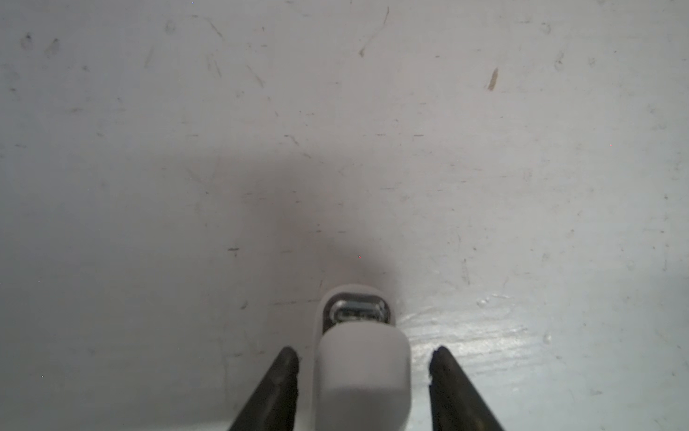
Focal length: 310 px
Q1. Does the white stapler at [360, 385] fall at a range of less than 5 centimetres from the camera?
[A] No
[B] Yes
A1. A

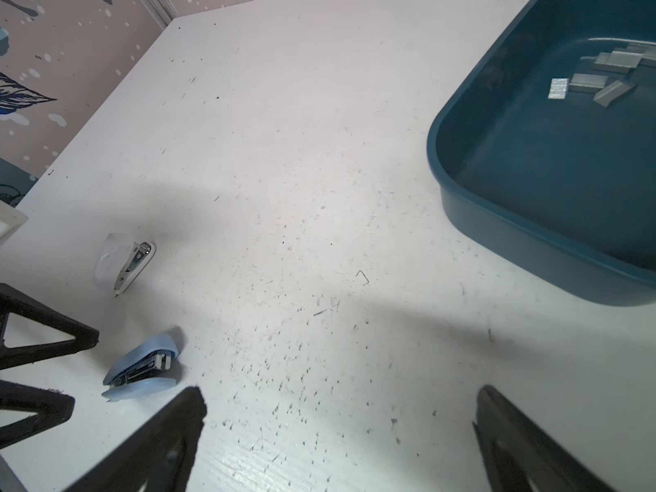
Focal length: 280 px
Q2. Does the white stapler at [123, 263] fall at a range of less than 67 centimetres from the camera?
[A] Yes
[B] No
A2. A

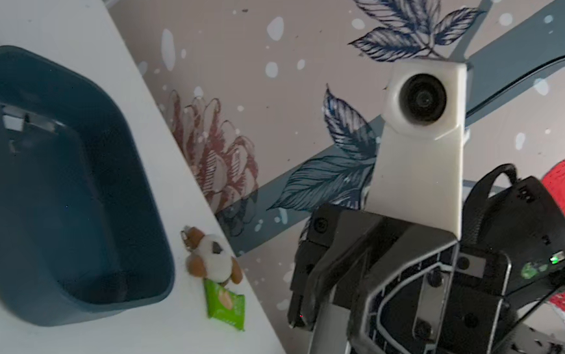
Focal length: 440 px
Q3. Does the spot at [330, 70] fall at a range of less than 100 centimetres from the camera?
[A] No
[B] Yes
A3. B

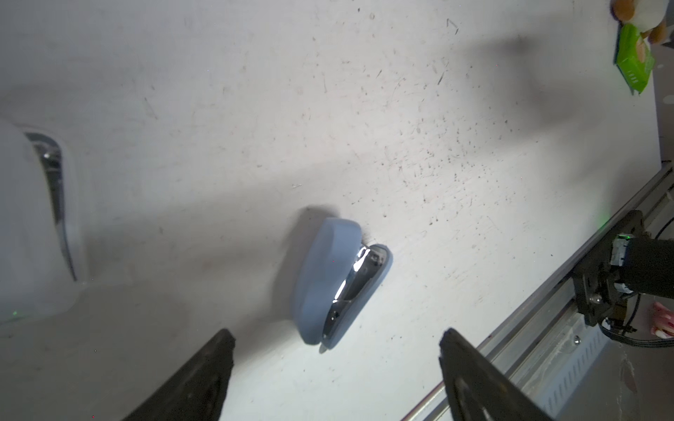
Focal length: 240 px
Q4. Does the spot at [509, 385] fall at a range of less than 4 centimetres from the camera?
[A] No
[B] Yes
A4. A

